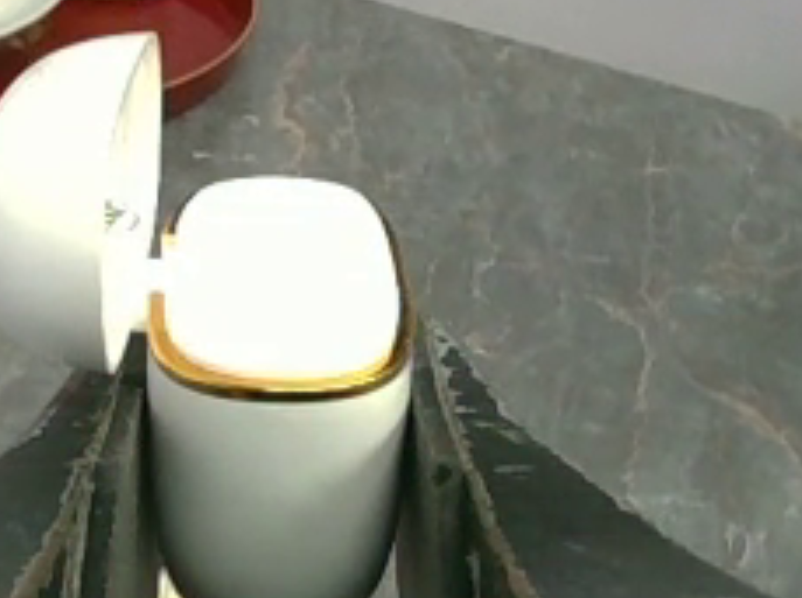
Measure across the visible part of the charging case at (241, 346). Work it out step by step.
Physical size ≈ 5.2 cm
Edge pixels: (39, 61), (387, 552)
Apparent size = √((387 - 39)² + (552 - 61)²) = 602 px
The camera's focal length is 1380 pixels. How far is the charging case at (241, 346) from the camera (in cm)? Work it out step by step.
Depth = focal length × physical size / apparent size = 1380 × 5.2 / 602 = 11.9 cm
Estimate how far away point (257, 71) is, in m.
0.763
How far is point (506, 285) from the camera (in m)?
0.609
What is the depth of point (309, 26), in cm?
82.2
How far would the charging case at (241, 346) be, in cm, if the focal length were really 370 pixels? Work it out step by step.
Depth = focal length × physical size / apparent size = 370 × 5.2 / 602 = 3.2 cm
